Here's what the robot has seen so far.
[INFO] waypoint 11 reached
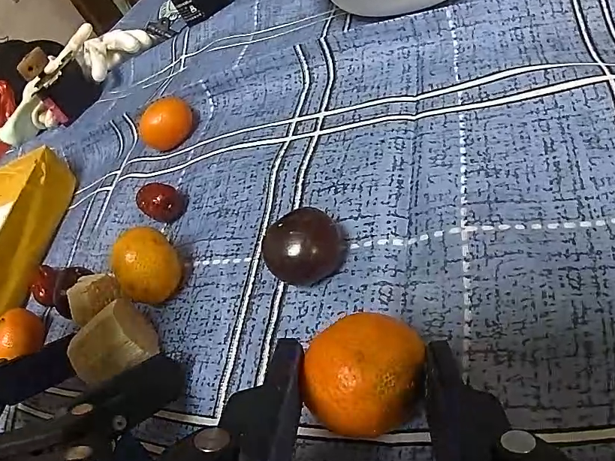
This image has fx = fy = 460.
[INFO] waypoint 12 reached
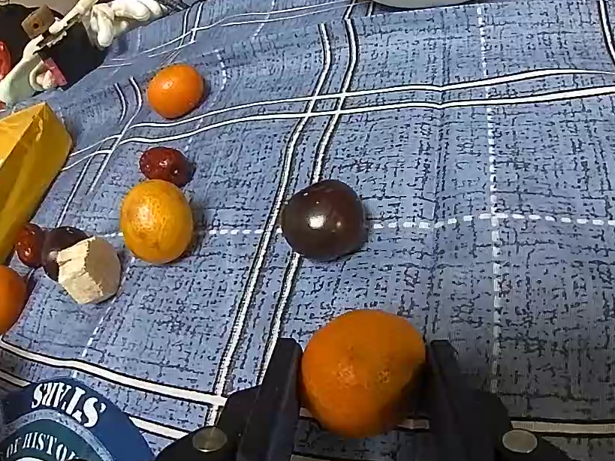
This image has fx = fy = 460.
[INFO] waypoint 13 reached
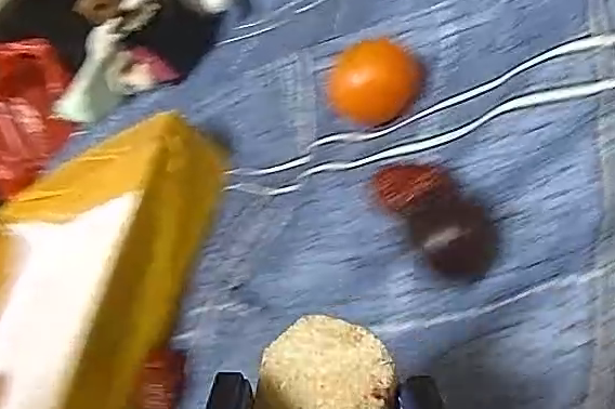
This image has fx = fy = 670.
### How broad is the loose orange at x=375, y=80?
approx. 1.4 inches

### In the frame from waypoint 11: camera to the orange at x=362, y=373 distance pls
approx. 4.0 inches

